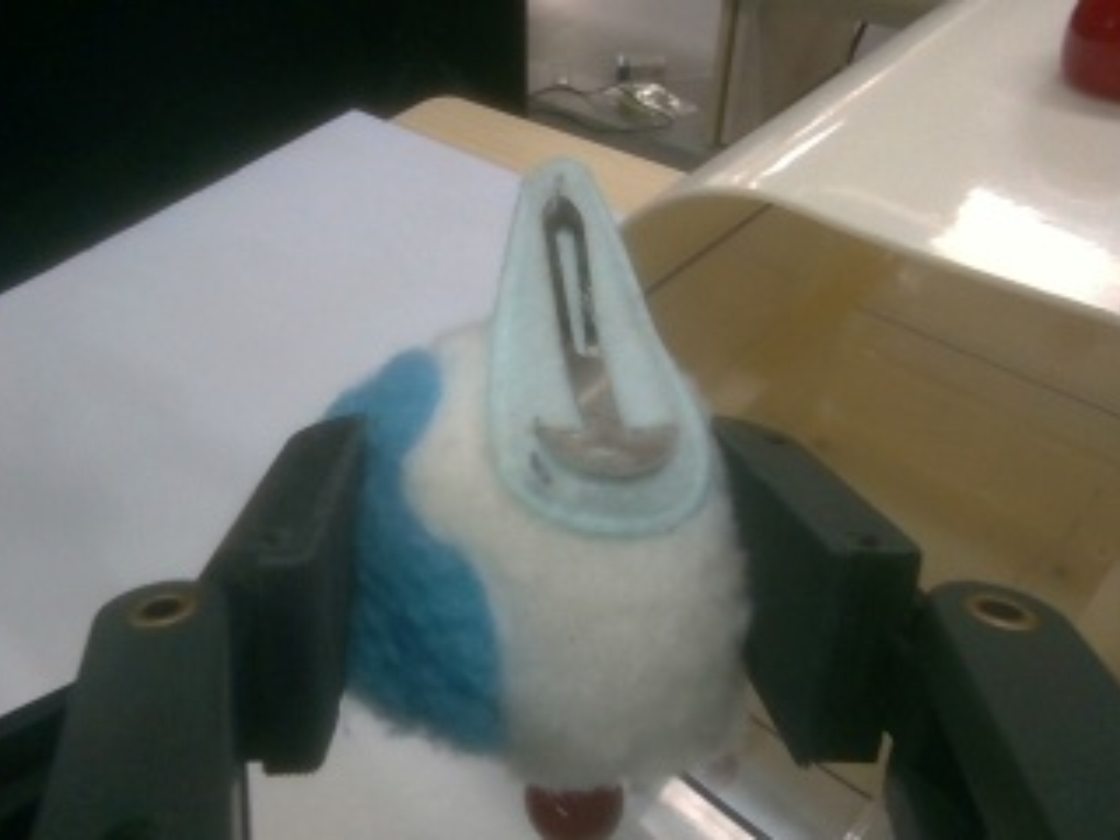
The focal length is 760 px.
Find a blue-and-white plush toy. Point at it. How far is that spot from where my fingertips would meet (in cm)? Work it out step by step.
Where the fingertips would meet: at (527, 478), depth: about 11.2 cm
Blue-and-white plush toy: at (547, 631), depth: about 7.3 cm
Ahead = object depth - fingertip depth = 7.3 - 11.2 = -3.9 cm
Right of the fingertips: about -0.1 cm
Down from the fingertips: about 1.2 cm
Distance = sqrt(ahead^2 + right^2 + down^2) = sqrt((-3.9)^2 + (-0.1)^2 + 1.2^2) = 4.1 cm
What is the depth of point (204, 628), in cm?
6.0
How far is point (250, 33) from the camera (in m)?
0.884
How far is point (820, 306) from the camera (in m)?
0.258
